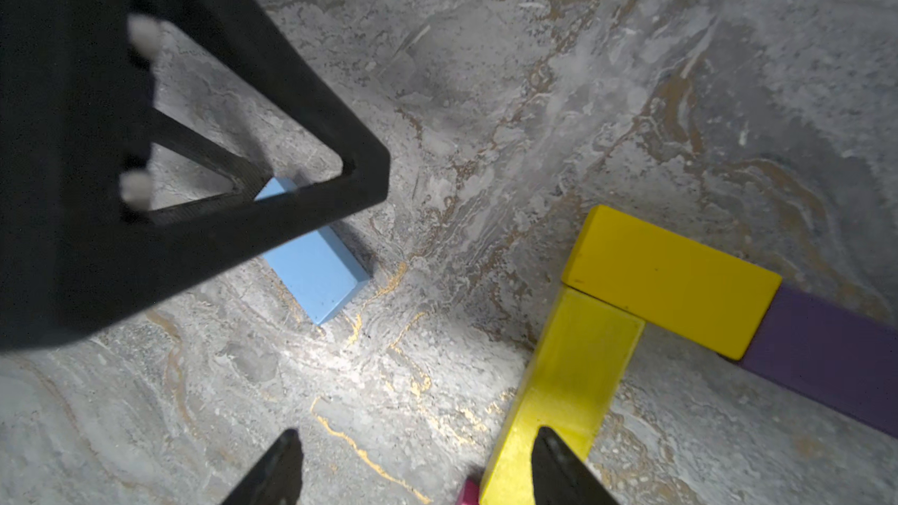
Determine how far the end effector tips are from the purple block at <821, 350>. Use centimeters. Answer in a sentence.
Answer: Distance from the claw tips to the purple block at <821, 350> is estimated at 13.4 centimeters.
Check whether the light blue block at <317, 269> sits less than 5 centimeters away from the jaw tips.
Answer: No
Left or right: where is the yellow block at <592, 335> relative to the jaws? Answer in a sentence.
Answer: Horizontally, the yellow block at <592, 335> is offset from the gripper to the right.
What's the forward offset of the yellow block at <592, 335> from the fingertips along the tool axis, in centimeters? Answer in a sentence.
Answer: The fingertips would come level with the yellow block at <592, 335> after a forward move of 4.3 centimeters.
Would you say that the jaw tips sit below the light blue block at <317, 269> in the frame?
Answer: Yes.
